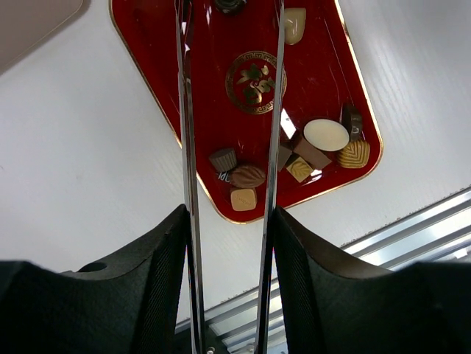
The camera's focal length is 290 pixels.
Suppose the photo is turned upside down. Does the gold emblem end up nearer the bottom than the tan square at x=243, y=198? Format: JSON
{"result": "yes"}
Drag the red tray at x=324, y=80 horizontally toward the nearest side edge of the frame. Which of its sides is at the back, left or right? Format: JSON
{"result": "left"}
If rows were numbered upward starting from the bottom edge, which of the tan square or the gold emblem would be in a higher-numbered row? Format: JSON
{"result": "the gold emblem"}
